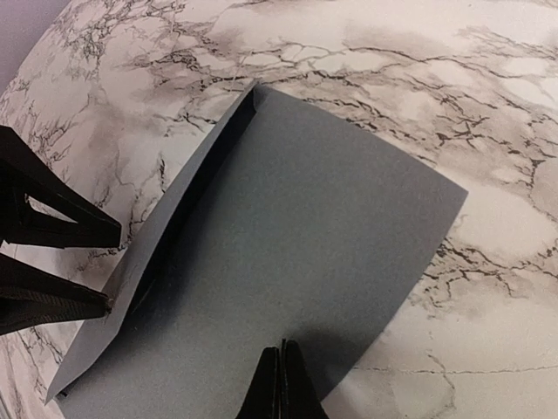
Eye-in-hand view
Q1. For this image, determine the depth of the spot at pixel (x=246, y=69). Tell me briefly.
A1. 14.6 cm or so.

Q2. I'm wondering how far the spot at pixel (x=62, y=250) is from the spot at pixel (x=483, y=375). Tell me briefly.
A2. About 22.2 cm.

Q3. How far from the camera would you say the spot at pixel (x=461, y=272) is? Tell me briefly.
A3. It's 8.6 cm away.

